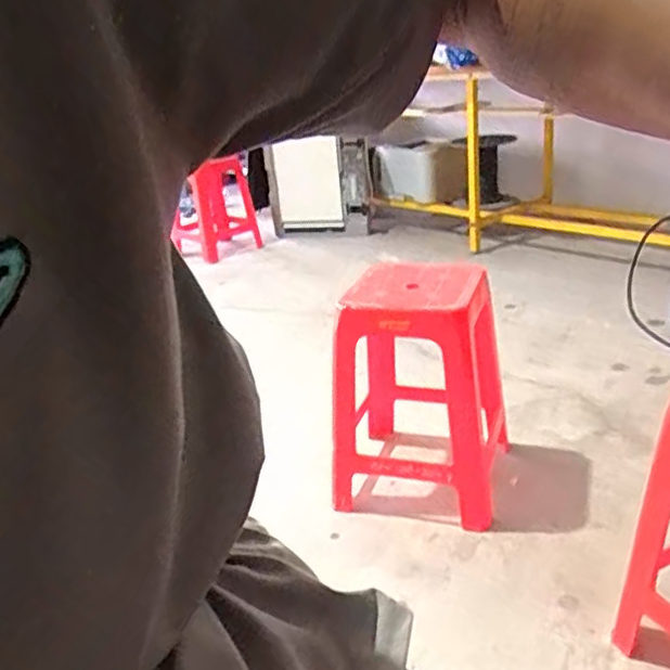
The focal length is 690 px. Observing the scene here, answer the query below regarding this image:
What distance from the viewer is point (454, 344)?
4.070 ft

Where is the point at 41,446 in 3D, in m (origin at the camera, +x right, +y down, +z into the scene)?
(-0.091, 0.035, 0.216)

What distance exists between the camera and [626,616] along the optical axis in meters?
1.065

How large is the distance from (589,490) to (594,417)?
311mm

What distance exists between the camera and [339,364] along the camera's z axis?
53.33 inches

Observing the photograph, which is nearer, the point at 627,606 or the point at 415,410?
the point at 627,606

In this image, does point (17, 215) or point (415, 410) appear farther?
point (415, 410)

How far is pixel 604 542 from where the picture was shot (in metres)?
1.298

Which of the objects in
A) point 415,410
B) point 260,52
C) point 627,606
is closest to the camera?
point 260,52

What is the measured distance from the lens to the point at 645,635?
110.7cm

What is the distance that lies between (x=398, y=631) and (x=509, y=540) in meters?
1.001

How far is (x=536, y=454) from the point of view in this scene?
163.9 centimetres

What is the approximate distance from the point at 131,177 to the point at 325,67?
92mm

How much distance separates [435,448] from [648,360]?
723 millimetres

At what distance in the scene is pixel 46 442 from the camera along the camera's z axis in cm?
21.7

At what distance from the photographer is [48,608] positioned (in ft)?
0.718

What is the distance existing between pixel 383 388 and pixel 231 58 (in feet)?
4.812

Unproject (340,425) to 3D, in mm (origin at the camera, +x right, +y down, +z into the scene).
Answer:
(12, 181, 1389)

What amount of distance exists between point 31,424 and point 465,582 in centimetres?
120.1

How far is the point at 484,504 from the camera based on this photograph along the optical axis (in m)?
1.387

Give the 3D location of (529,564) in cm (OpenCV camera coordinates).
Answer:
(35.6, 42.0, 127.0)

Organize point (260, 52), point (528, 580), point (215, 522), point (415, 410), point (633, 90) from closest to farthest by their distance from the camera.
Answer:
point (633, 90)
point (260, 52)
point (215, 522)
point (528, 580)
point (415, 410)
